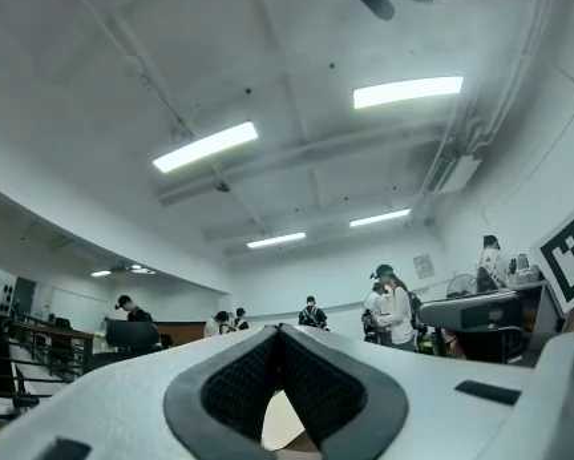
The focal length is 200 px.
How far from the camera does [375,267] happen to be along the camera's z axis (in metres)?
4.745

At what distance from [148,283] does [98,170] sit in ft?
15.960

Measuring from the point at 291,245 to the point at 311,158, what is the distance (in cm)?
274.3

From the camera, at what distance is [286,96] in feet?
7.486

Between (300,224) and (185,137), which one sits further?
(300,224)

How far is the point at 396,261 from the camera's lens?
468.7cm

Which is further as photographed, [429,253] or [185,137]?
[429,253]

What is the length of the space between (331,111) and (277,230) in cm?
273.9

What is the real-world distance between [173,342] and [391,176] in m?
7.025

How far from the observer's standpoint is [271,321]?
4797mm

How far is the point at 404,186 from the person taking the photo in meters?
3.979

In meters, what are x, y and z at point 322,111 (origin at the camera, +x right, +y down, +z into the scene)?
(0.498, -1.625, 2.502)

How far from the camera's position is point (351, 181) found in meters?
3.729

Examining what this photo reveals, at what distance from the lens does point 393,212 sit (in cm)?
367.9

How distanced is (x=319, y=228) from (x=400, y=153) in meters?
2.452

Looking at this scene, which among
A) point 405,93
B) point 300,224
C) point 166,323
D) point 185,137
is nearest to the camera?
point 405,93

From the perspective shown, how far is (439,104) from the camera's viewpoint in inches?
93.34

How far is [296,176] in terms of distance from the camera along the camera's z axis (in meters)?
3.476

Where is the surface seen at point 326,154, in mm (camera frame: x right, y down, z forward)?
(602, -1136, 2922)

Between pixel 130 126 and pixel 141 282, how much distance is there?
5.368 metres

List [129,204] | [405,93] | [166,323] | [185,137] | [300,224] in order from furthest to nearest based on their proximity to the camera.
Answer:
[166,323] → [300,224] → [129,204] → [185,137] → [405,93]

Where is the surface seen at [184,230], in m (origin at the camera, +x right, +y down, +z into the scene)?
(-2.180, 0.019, 3.946)

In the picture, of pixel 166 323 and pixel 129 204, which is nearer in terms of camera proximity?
pixel 129 204
